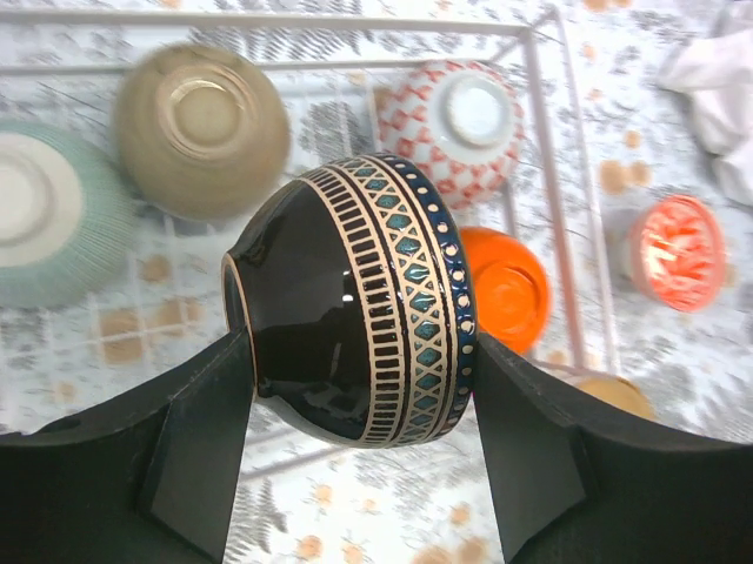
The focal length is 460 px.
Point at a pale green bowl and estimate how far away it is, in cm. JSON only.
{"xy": [68, 220], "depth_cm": 24.5}
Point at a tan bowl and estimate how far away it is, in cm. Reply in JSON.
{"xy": [202, 128], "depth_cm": 25.2}
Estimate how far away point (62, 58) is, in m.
0.326
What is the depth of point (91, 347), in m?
0.324
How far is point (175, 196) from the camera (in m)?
0.277
